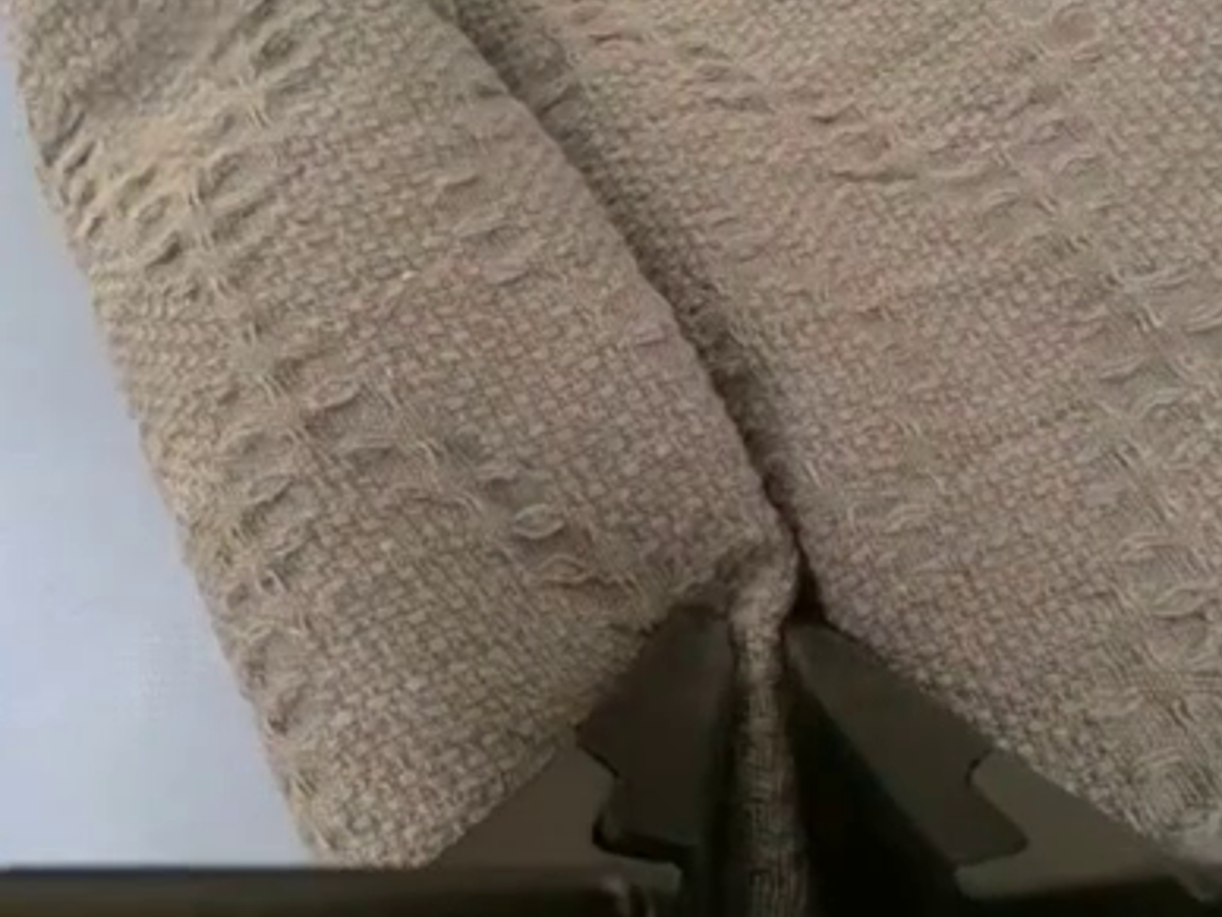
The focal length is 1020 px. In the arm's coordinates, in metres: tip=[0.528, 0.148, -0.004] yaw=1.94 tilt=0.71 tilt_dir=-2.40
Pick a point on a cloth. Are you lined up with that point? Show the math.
Cloth: at (1009, 266)
Spot straight below the gripper: (741, 659)
Error right in the picture ≈ 0.032 m
Error up in the picture ≈ 0.048 m
Picture right, in the arm's axes = (cos(yaw), sin(yaw)) = (cos(1.94), sin(1.94)) = (-0.361, 0.933)
Picture up, in the arm's axes = (-sin(yaw), cos(yaw)) = (-0.933, -0.361)
Move = error right · picture right + error up · picture up = 0.032 · (-0.361, 0.933) + 0.048 · (-0.933, -0.361) = (-0.056, 0.013) m
New position = tip + move = (0.528, 0.148) + (-0.056, 0.013) = (0.472, 0.161) m
Distance to move = √((-0.056)² + 0.013²) = 0.057 m
Lined up (within 0.02 m)? 0.057 ≥ 0.02, so no
